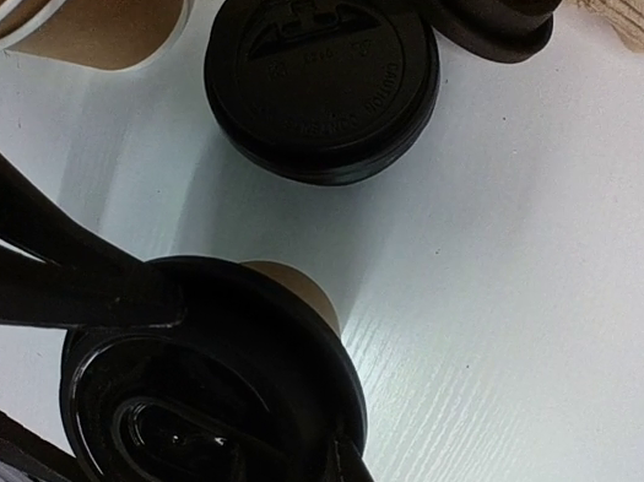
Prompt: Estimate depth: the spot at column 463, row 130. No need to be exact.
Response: approximately 7 inches

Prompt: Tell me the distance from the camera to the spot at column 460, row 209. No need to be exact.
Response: approximately 7 inches

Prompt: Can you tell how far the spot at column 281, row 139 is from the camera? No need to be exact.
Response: approximately 5 inches

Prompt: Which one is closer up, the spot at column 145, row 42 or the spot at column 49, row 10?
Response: the spot at column 49, row 10

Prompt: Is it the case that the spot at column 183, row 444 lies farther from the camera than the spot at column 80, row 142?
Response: no

